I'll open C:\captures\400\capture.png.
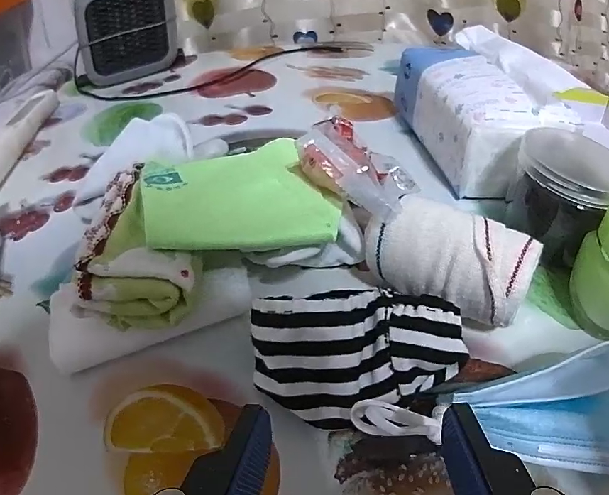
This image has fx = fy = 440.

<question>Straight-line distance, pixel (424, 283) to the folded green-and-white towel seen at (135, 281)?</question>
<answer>I'd say 11.8 centimeters.</answer>
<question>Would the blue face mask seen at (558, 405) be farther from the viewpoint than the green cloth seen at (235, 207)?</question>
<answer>no</answer>
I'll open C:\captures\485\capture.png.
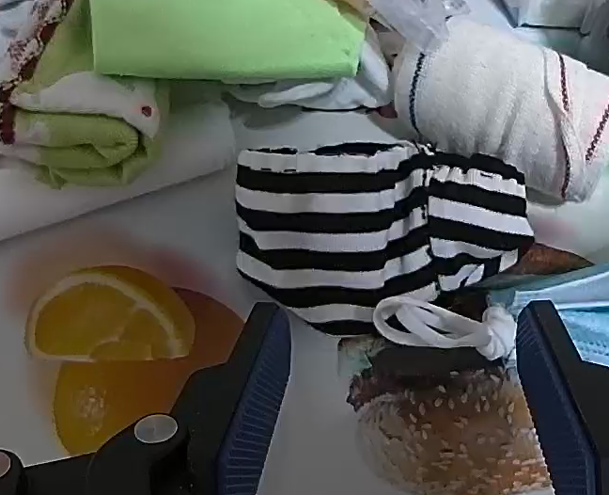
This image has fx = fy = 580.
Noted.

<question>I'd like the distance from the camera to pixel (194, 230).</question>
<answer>18.5 centimeters or so.</answer>
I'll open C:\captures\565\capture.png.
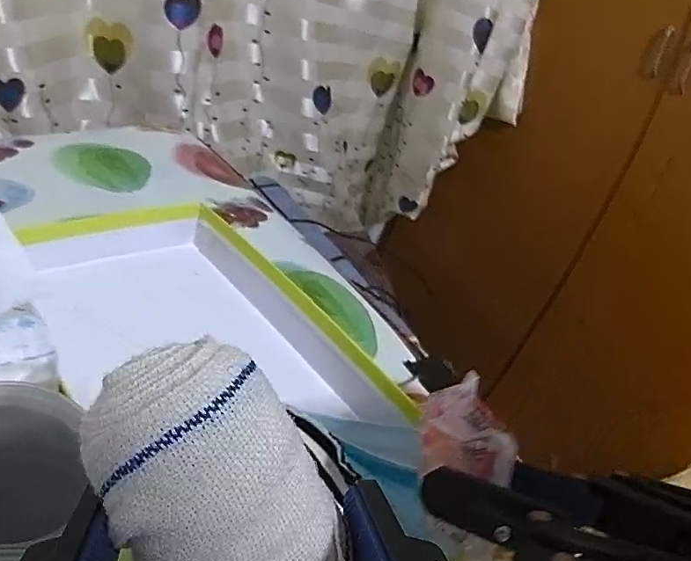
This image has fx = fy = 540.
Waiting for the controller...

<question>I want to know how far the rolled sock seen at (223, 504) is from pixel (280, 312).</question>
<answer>Roughly 24.7 centimeters.</answer>
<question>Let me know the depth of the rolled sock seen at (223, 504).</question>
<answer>It's roughly 8.6 centimeters from the lens.</answer>
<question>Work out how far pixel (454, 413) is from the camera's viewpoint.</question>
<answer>Pixel (454, 413) sits about 19.7 centimeters away.</answer>
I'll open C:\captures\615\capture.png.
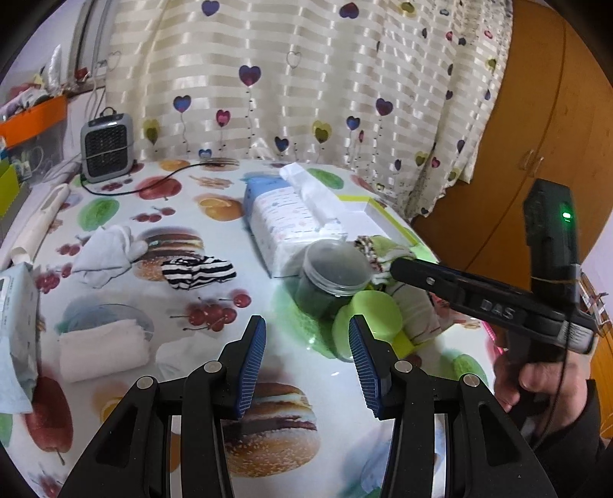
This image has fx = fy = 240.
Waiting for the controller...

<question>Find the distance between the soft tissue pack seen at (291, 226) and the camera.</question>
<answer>Around 24.0 centimeters.</answer>
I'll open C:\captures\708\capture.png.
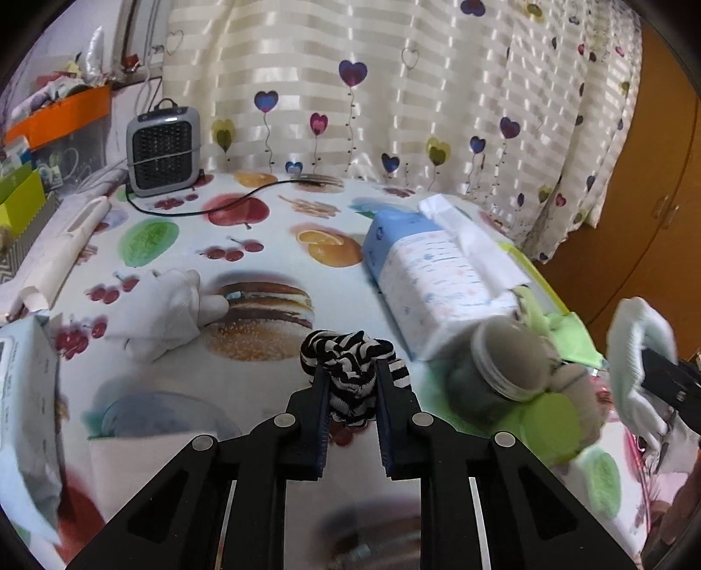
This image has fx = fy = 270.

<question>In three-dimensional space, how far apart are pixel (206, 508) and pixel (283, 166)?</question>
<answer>My estimate is 56.8 centimeters.</answer>
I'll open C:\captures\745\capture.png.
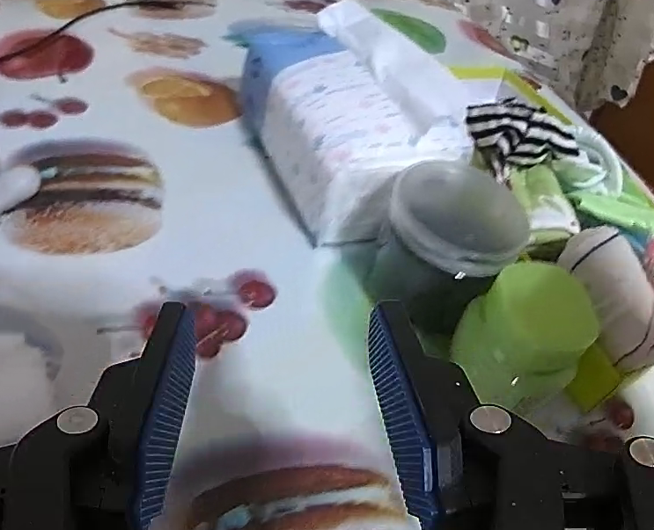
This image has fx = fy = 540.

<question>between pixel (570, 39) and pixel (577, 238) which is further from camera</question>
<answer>Pixel (570, 39) is farther.</answer>
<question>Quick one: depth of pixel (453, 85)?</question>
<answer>Roughly 27.5 centimeters.</answer>
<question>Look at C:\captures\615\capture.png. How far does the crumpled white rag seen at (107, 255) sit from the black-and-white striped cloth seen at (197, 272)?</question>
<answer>It's about 10.7 centimeters.</answer>
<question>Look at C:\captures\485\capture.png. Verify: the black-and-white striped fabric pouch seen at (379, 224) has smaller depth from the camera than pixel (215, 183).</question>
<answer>yes</answer>
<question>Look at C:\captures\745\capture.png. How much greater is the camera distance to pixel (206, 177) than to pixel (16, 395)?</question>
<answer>Just about 13.3 centimeters.</answer>
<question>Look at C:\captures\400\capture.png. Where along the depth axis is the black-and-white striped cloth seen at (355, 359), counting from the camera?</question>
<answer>Looks like 15.5 centimeters.</answer>
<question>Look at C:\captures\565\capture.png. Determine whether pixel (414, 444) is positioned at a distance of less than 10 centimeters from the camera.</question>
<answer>no</answer>
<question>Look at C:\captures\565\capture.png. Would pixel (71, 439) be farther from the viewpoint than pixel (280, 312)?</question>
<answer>no</answer>
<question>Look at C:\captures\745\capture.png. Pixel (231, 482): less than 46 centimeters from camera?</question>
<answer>yes</answer>
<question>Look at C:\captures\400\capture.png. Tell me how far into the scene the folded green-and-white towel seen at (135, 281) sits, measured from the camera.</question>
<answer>It's roughly 15.7 centimeters from the lens.</answer>
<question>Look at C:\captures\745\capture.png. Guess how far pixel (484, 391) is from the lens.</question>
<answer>Estimated at 22.6 centimeters.</answer>
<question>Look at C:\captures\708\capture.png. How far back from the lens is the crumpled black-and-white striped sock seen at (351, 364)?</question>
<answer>Somewhere near 11.3 centimeters.</answer>
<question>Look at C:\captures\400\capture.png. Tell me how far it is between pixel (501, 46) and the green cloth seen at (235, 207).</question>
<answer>My estimate is 24.3 centimeters.</answer>
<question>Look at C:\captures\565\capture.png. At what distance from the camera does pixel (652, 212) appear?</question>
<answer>Looks like 79.3 centimeters.</answer>
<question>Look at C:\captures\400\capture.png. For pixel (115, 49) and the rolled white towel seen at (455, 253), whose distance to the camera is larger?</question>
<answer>I think pixel (115, 49).</answer>
